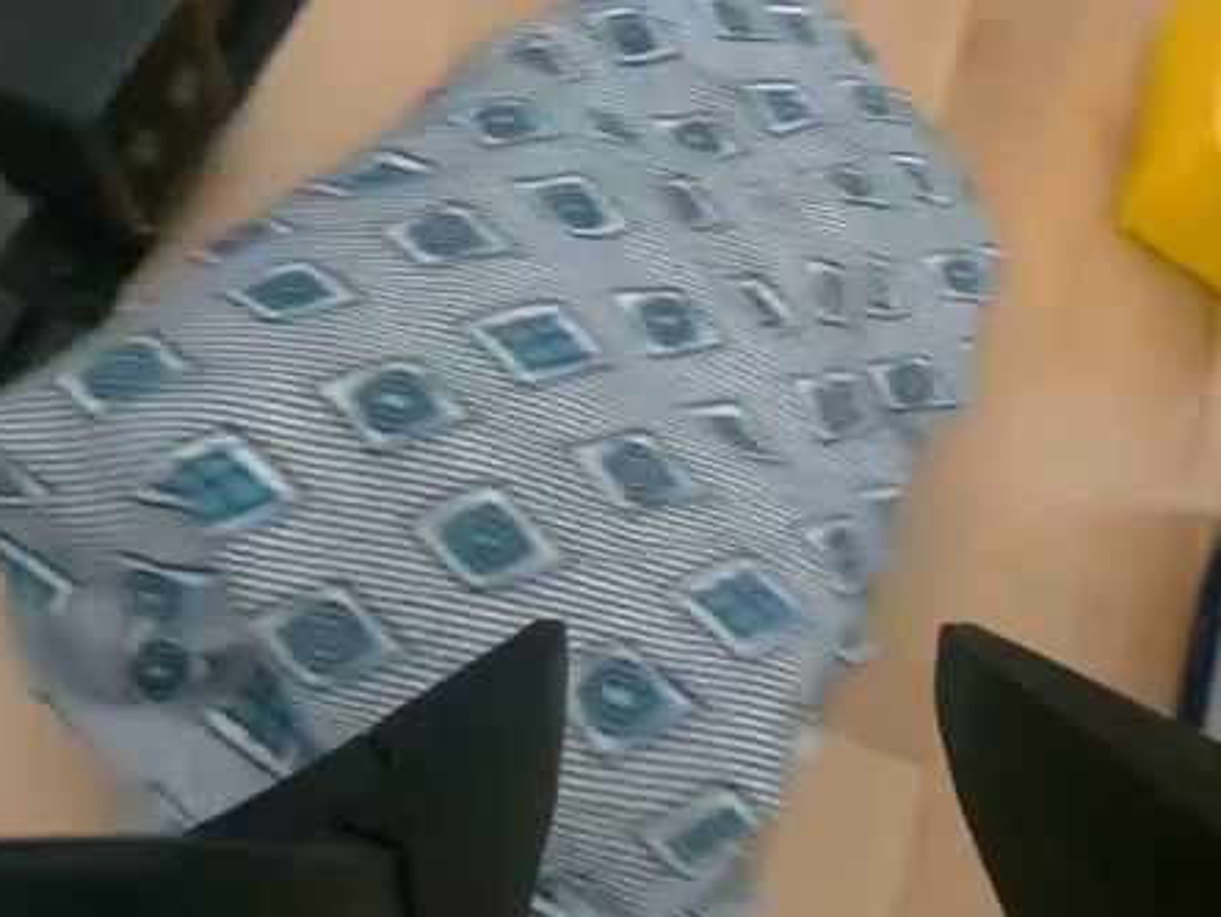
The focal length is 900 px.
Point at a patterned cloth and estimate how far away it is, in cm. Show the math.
Location: (545, 385)
Opposite edges: (320, 180), (774, 813)
Apparent size = sqrt((774 - 320)^2 + (813 - 180)^2) = 779 px
True size: about 15.6 cm
Distance from the camera = focal length * true size / apparent size = 900 * 15.6 / 779 = 18.0 cm
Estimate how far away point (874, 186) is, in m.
0.249
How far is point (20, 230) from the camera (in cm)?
21.1
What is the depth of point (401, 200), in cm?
18.3
